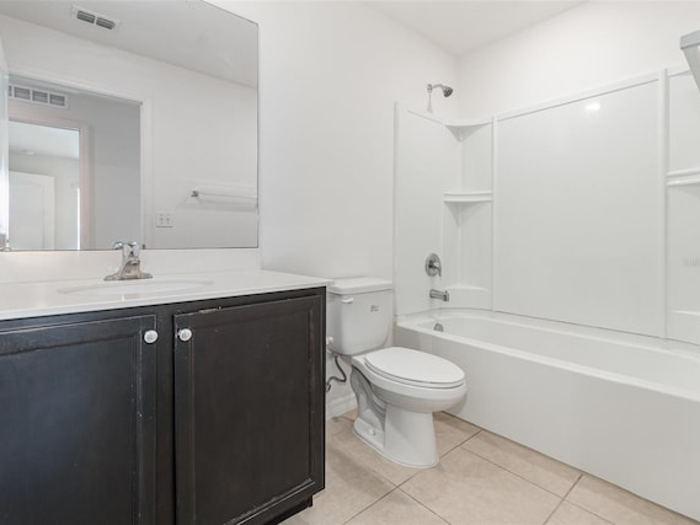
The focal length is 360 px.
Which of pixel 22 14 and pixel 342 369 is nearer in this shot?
pixel 22 14

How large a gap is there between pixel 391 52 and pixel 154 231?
1.90m

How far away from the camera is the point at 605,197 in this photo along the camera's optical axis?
86.8 inches

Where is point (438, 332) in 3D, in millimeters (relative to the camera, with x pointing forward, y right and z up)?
(2262, 550, -439)

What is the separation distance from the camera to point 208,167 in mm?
1573

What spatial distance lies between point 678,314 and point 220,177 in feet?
8.00

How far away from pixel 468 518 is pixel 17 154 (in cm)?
208

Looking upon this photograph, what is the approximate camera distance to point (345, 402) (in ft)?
7.07

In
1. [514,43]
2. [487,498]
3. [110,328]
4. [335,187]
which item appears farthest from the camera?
[514,43]

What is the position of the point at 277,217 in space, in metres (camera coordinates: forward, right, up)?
(1.80, -0.37, 0.23)

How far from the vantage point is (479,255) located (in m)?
2.79

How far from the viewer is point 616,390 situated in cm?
157

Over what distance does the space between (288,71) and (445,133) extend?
1.40 m

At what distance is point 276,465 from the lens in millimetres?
1191

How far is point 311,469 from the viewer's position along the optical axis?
1.30 meters

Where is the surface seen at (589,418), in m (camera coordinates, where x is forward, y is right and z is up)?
(1.64, 1.06, -0.69)

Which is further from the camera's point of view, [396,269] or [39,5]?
[396,269]

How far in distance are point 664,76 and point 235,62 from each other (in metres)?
2.24

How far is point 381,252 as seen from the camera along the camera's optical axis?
2.33 m

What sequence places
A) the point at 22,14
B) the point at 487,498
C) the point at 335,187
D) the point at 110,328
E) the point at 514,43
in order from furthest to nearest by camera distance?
the point at 514,43, the point at 335,187, the point at 487,498, the point at 22,14, the point at 110,328

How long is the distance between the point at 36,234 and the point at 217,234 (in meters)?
0.63

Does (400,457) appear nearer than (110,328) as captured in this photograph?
No

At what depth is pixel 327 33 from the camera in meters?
1.99
